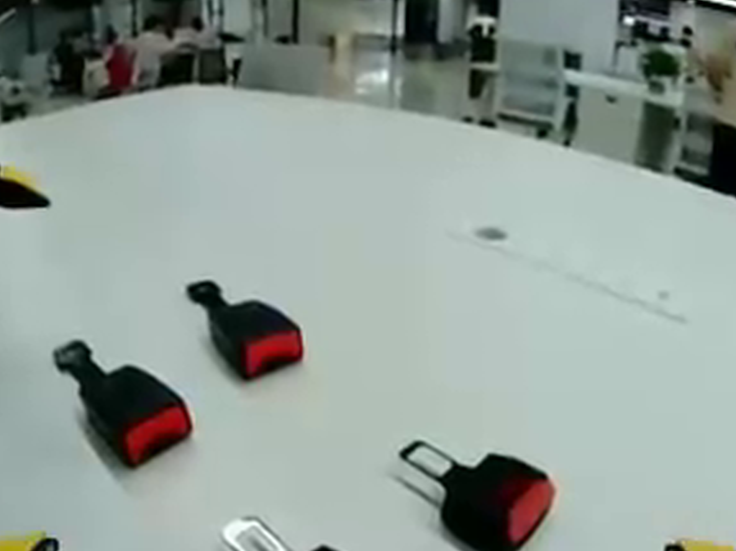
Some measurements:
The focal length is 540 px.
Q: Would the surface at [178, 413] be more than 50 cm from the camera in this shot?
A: No
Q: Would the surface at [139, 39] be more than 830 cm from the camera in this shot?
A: No
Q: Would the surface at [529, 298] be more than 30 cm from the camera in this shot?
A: Yes
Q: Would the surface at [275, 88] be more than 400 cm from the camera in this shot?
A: No
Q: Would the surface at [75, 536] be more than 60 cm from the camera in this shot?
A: No
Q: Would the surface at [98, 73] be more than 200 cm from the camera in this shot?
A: Yes
